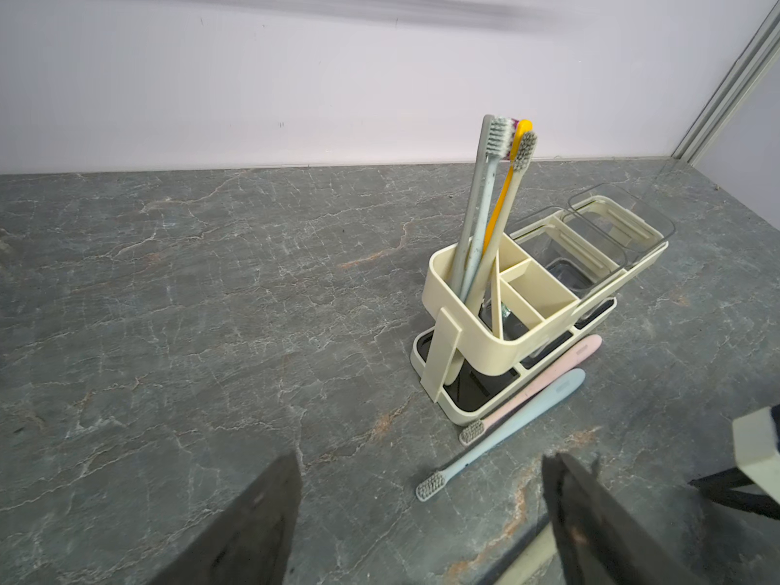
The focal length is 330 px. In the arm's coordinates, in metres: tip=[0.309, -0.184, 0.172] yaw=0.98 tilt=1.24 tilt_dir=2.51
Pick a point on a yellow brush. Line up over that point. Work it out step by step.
Yellow brush: pixel (524, 126)
Spot straight below the gripper: (381, 557)
Gap right in the image ≈ 0.063 m
Gap up in the image ≈ 0.181 m
Image right, in the arm's axes = (cos(yaw), sin(yaw)) = (cos(0.98), sin(0.98)) = (0.557, 0.830)
Image up, in the arm's axes = (-sin(yaw), cos(yaw)) = (-0.830, 0.557)
Move = gap right × image right + gap up × image up = 0.063 × (0.557, 0.830) + 0.181 × (-0.830, 0.557) = (-0.115, 0.153) m
Goal = tip + move = (0.309, -0.184) + (-0.115, 0.153) = (0.194, -0.031) m
Distance to move = √((-0.115)² + 0.153²) = 0.191 m
Lined up before moving (within 0.02 m)? 0.191 ≥ 0.02, so no
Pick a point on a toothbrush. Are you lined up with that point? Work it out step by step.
Toothbrush: pixel (570, 380)
Spot straight below the gripper: (381, 557)
Gap right in the image ≈ 0.161 m
Gap up in the image ≈ 0.122 m
Image right, in the arm's axes = (cos(yaw), sin(yaw)) = (cos(0.98), sin(0.98)) = (0.557, 0.830)
Image up, in the arm's axes = (-sin(yaw), cos(yaw)) = (-0.830, 0.557)
Move = gap right × image right + gap up × image up = 0.161 × (0.557, 0.830) + 0.122 × (-0.830, 0.557) = (-0.012, 0.202) m
Goal = tip + move = (0.309, -0.184) + (-0.012, 0.202) = (0.297, 0.018) m
Distance to move = √((-0.012)² + 0.202²) = 0.202 m
Lined up (within 0.02 m)? 0.202 ≥ 0.02, so no
